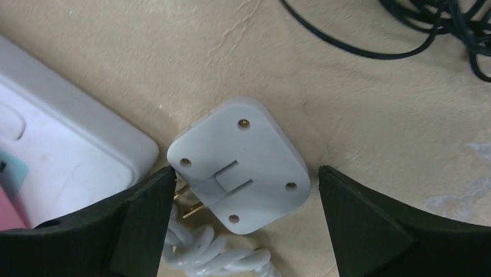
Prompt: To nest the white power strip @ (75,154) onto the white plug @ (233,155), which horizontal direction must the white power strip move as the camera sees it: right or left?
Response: right

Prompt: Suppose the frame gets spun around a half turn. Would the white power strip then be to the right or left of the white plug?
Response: right

